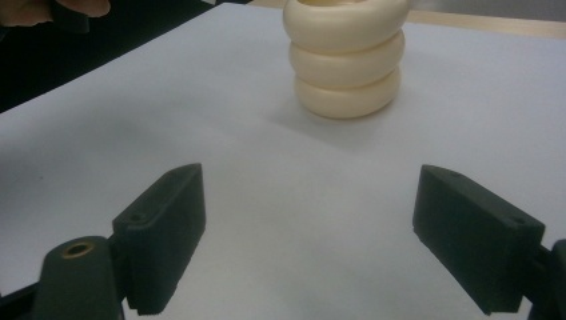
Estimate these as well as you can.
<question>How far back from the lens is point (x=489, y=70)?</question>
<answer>Around 29.7 cm</answer>
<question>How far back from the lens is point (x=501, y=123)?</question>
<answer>Around 24.3 cm</answer>
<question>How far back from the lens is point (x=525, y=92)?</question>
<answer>Around 26.4 cm</answer>
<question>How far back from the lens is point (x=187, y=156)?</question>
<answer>Around 27.4 cm</answer>
